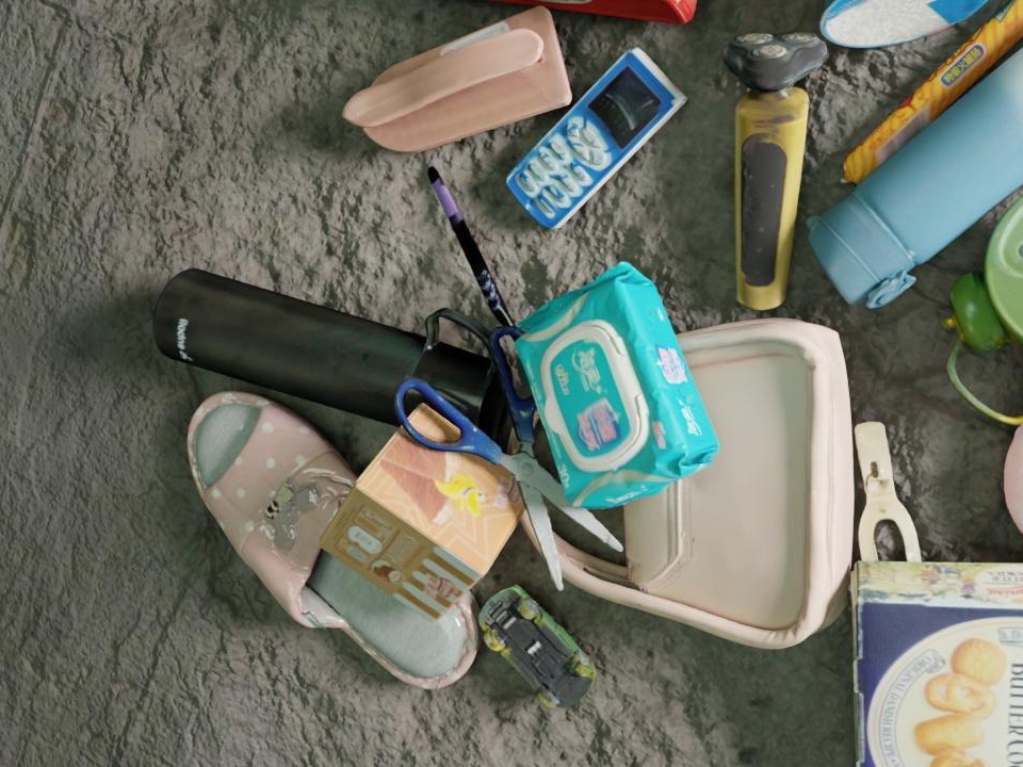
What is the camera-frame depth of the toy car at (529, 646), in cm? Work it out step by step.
Opposite edges: (488, 599), (583, 696)
Real span parallel to the image plane ~ 9.3 cm
Span in pixels = sqrt((583 - 488)**2 + (696 - 599)**2) = 136 px
Focal length ~ 980 px
Distance = focal length * real span / span in pixels = 980 * 9.3 / 136 = 67.0 cm
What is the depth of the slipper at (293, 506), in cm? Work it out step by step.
Opposite edges: (197, 408), (453, 682)
Real span parallel to the image plane ~ 26.6 cm
Span in pixels = sqrt((453 - 197)**2 + (682 - 408)**2) = 375 px
Distance = focal length * real span / span in pixels = 980 * 26.6 / 375 = 69.5 cm
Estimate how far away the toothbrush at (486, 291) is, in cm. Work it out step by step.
Opposite edges: (431, 166), (528, 393)
Real span parallel to the image plane ~ 16.5 cm
Span in pixels = sqrt((528 - 431)**2 + (393 - 166)**2) = 247 px
Distance = focal length * real span / span in pixels = 980 * 16.5 / 247 = 65.5 cm
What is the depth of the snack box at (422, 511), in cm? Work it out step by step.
Opposite edges: (455, 425), (356, 572)
Real span parallel to the image plane ~ 11.4 cm
Span in pixels = sqrt((455 - 356)**2 + (572 - 425)**2) = 177 px
Distance = focal length * real span / span in pixels = 980 * 11.4 / 177 = 63.1 cm
